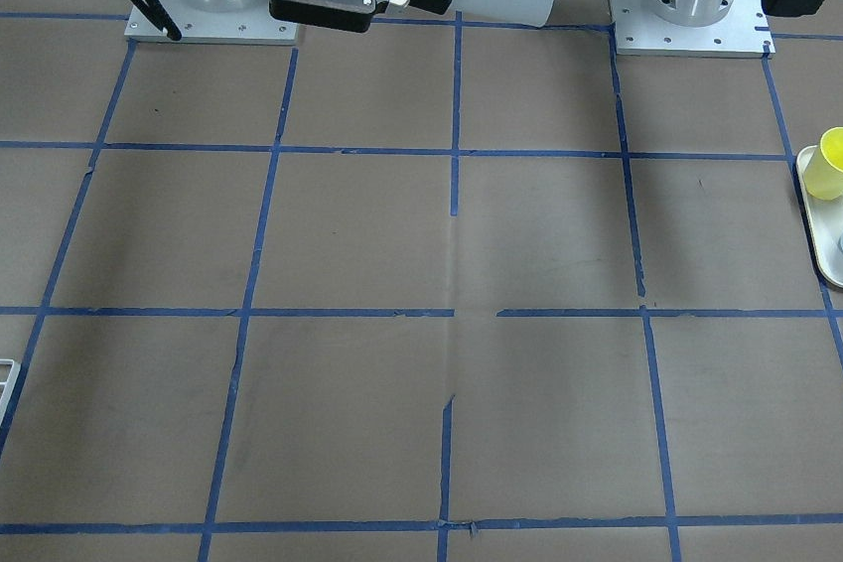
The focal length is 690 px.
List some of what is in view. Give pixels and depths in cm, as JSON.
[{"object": "yellow plastic cup", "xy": [842, 158], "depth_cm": 94.5}]
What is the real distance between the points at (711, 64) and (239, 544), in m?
0.902
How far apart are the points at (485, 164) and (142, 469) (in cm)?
54.0
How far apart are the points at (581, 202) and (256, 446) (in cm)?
49.7
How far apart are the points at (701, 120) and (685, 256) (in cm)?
23.1
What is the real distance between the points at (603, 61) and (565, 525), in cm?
65.9
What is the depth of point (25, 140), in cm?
94.5
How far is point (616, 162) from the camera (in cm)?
97.7
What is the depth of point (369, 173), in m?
0.944
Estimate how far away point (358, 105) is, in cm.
100.2
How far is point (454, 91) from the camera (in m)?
1.024
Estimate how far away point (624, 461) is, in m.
0.773
